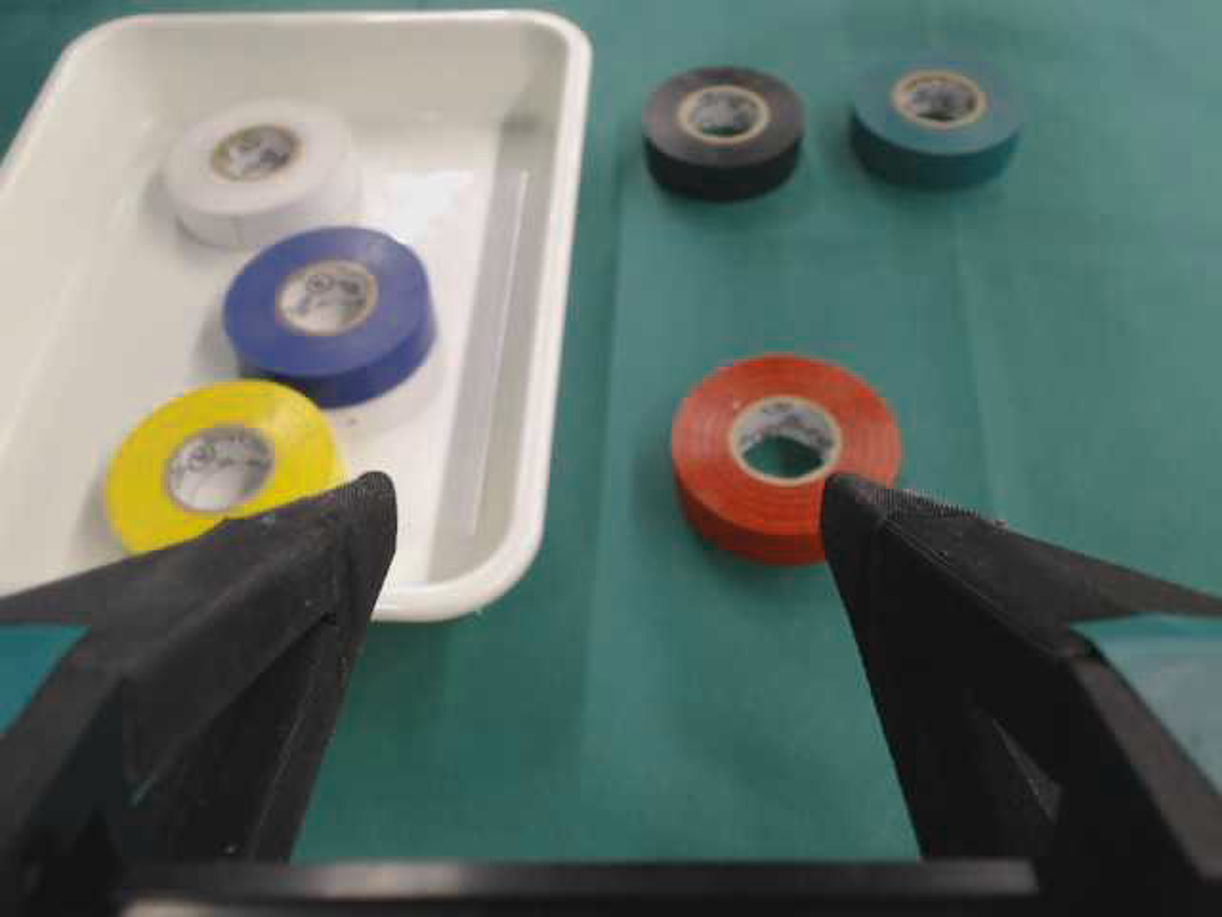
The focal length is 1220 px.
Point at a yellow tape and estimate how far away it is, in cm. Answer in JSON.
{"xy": [243, 447], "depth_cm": 41.4}
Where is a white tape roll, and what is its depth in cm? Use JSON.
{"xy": [260, 172], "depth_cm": 50.5}
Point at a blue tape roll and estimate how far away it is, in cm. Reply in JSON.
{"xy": [329, 314], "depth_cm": 46.4}
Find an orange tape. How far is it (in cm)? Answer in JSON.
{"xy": [753, 514], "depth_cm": 38.2}
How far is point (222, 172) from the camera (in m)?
0.498
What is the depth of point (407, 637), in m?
0.382
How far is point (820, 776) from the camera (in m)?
0.348
